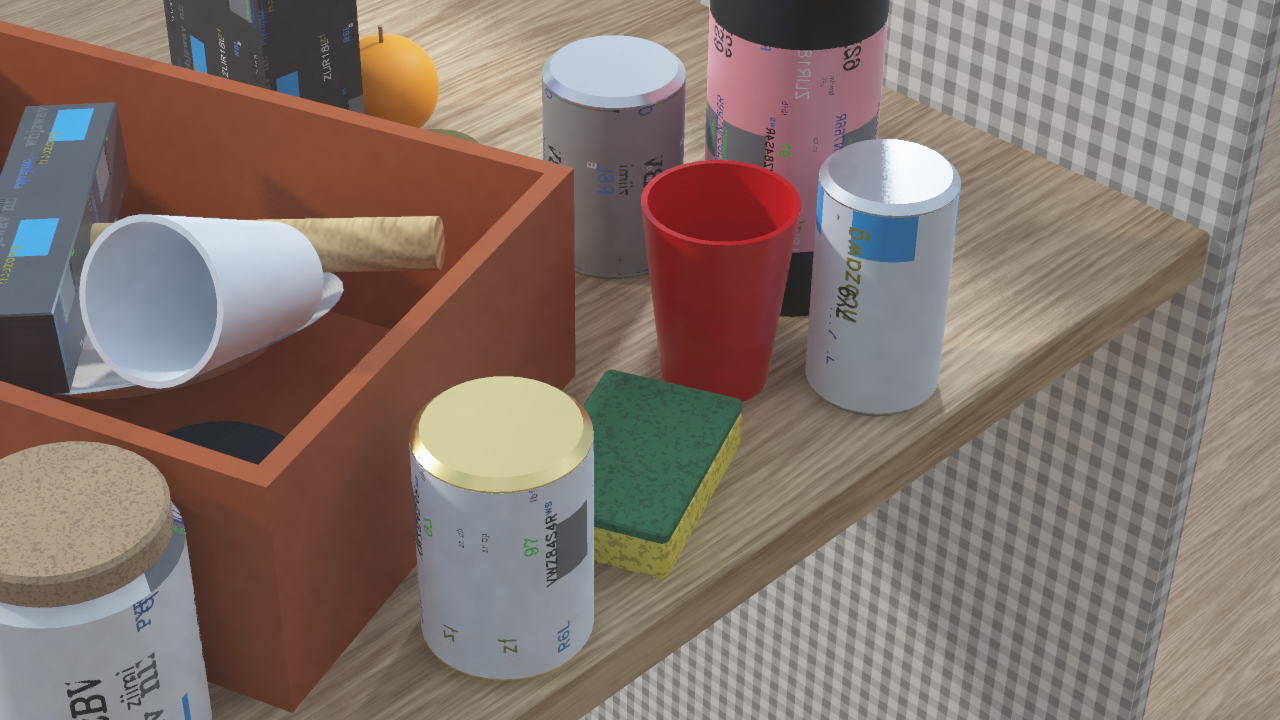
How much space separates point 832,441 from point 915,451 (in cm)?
4.2

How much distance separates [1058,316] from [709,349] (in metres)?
0.206

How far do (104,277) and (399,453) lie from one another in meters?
0.144

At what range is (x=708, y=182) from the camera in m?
1.061

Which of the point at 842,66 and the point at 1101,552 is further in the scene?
the point at 1101,552

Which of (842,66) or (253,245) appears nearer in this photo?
(253,245)

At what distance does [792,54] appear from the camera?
1039 mm

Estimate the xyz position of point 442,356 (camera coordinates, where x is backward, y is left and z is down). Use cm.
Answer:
(-93.8, 8.5, -0.2)

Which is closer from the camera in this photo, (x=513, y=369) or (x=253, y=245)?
(x=253, y=245)

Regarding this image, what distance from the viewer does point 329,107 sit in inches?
41.67

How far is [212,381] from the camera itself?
1.073 m

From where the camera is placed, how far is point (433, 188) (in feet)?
3.433

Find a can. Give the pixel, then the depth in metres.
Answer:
[881,275], 1.008 metres

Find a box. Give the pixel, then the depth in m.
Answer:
(52, 235), 0.975 m

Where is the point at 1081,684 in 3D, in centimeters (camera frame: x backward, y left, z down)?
(-142.9, -29.0, 21.3)

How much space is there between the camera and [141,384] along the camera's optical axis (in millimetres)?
903

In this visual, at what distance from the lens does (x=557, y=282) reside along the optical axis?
103.3cm

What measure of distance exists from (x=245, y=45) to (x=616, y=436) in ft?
1.028

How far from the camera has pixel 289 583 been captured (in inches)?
33.97
